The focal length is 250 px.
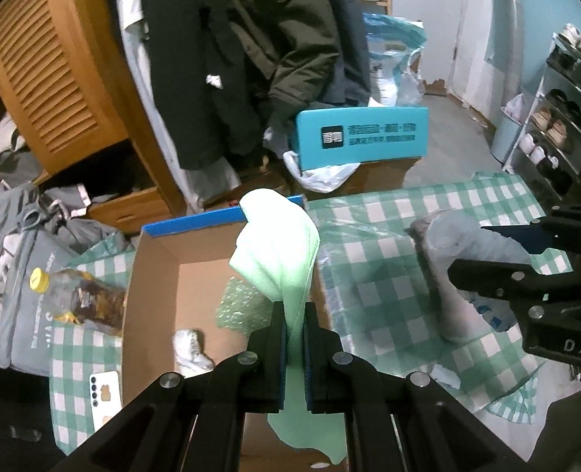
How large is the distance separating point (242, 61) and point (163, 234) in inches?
15.28

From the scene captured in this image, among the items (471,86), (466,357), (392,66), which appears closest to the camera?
(466,357)

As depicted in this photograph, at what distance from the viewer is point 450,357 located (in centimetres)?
27.1

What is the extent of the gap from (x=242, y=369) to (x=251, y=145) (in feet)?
1.863

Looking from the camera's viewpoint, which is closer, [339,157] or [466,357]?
[466,357]

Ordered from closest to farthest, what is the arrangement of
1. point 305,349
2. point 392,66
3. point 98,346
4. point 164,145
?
point 305,349
point 98,346
point 392,66
point 164,145

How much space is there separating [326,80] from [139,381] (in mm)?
604

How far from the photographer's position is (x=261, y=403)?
0.212 feet

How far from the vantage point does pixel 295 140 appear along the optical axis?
0.538 meters

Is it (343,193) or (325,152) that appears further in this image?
(343,193)

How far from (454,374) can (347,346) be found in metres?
0.161

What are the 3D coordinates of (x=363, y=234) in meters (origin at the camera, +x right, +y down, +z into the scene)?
(0.115, -0.003, 0.389)

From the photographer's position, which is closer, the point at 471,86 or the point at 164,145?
the point at 164,145

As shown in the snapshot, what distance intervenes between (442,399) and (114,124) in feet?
2.502

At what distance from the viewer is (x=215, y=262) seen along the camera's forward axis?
1.260ft

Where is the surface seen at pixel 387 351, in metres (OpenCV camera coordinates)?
(0.127, 0.149, 0.286)

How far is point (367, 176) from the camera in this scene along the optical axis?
618mm

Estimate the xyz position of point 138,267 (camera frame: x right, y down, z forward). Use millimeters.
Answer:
(-194, 39, 279)

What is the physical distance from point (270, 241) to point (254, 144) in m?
0.511

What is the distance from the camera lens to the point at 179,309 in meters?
0.347

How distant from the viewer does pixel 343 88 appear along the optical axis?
49.1 cm

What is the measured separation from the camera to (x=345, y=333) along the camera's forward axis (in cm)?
30.0

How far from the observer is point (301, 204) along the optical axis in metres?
0.284
